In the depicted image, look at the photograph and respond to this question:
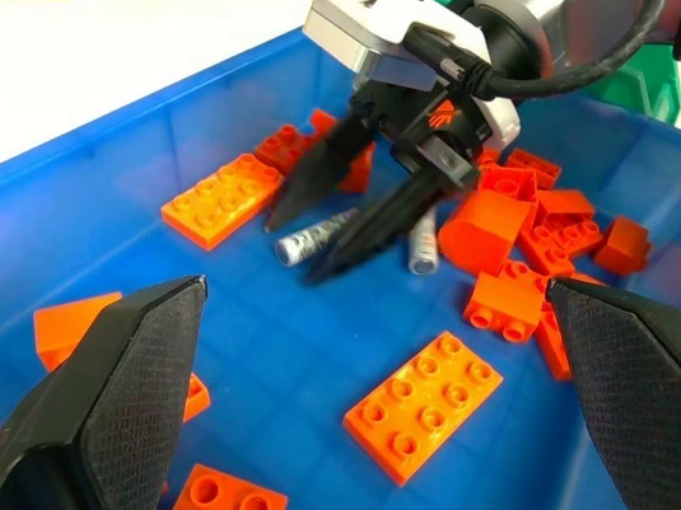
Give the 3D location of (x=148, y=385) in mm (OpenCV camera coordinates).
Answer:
(-28, 19, 73)

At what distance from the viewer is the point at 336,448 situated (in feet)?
0.593

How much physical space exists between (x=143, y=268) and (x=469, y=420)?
0.496 ft

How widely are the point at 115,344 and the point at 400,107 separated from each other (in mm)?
175

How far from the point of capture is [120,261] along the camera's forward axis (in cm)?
22.1

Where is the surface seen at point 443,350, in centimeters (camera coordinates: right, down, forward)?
(4.1, 3.8, 20.2)

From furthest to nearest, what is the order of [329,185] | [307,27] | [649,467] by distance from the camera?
[329,185]
[307,27]
[649,467]

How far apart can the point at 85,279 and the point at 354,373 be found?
121 millimetres

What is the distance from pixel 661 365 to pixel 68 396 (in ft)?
0.254

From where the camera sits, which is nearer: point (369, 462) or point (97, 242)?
point (369, 462)

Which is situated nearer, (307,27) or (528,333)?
(307,27)

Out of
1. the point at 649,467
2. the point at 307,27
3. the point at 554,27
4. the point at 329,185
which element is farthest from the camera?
the point at 329,185

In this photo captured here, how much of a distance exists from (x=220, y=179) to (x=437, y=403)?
14.8cm

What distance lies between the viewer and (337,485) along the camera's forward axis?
172mm

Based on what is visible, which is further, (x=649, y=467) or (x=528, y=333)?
(x=528, y=333)

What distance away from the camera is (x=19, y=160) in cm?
17.2

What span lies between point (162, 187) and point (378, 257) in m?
0.107

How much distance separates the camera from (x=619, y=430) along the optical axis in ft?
0.258

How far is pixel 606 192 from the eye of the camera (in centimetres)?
29.5

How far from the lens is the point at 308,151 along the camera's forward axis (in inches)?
10.19

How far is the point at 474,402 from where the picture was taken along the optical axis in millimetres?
191

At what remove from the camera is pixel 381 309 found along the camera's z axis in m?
0.224

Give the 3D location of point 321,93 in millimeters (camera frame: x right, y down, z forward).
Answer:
(-12, -101, 313)
